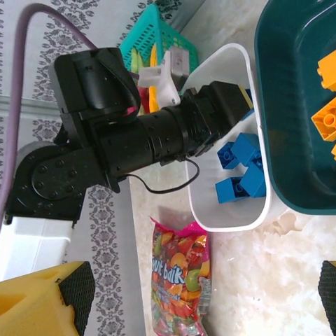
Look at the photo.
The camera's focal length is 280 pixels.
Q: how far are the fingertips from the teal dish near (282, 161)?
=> Approx. 24.8 centimetres
